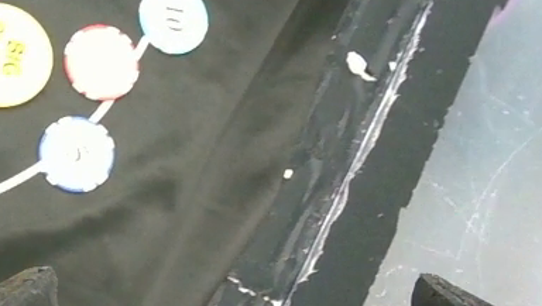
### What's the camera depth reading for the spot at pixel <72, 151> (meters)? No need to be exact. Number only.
0.32

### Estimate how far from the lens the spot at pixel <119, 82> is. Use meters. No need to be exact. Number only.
0.33

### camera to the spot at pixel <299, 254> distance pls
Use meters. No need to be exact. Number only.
0.39

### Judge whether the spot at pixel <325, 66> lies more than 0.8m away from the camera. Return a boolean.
false

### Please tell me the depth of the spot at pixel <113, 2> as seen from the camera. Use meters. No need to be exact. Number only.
0.33

